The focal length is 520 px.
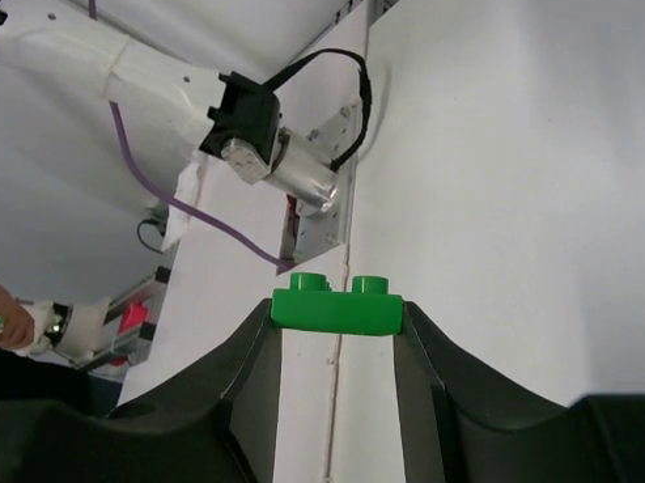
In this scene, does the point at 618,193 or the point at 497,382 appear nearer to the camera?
the point at 497,382

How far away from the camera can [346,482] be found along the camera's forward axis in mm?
417

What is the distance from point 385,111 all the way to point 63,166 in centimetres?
96.4

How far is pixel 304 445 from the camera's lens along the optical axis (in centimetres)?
47.3

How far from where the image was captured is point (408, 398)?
0.364ft

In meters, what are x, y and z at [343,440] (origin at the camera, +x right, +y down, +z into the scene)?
(0.018, 0.169, 0.439)

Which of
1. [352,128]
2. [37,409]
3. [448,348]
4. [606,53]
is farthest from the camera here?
[352,128]

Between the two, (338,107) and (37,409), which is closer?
(37,409)

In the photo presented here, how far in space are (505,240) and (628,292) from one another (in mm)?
102

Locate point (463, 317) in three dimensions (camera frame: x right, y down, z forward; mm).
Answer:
(107, 57, 383)

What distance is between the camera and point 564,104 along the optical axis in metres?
0.38

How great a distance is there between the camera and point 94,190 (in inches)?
52.50

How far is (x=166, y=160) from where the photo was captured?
1.27 m

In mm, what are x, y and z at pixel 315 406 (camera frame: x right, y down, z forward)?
(-6, 153, 481)

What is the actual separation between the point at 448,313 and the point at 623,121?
0.18 meters

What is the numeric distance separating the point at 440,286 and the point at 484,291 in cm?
4.6

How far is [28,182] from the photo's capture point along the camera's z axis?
4.241 feet

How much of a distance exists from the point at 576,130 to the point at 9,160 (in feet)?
4.16

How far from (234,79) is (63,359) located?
0.89m

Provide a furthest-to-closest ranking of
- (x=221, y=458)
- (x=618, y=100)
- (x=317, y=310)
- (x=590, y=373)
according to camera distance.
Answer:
(x=618, y=100)
(x=590, y=373)
(x=317, y=310)
(x=221, y=458)

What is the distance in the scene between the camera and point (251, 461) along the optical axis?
9.1 cm

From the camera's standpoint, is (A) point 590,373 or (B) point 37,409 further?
(A) point 590,373

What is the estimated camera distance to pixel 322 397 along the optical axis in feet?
1.56
